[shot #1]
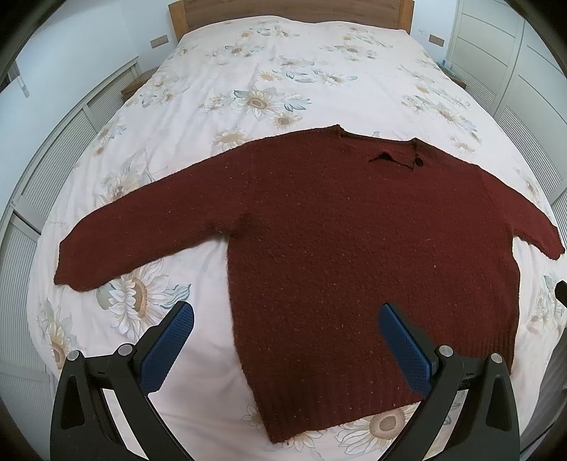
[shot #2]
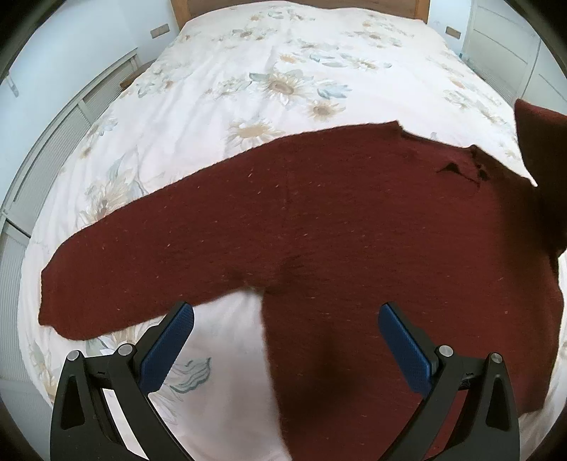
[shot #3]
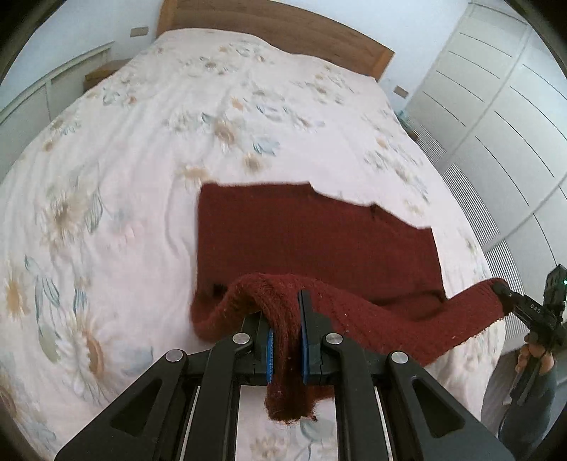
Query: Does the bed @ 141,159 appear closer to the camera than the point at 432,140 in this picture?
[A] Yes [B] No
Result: [A]
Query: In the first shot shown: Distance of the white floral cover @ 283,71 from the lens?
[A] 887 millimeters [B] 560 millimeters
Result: [B]
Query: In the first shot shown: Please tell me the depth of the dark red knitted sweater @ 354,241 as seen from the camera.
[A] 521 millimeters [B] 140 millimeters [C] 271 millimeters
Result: [C]
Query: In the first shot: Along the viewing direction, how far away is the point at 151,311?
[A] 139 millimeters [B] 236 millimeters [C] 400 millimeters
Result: [B]
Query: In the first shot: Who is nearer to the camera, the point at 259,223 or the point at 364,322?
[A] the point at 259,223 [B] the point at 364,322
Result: [B]
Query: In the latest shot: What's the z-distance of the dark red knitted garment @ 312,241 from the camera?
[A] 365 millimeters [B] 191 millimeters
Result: [A]
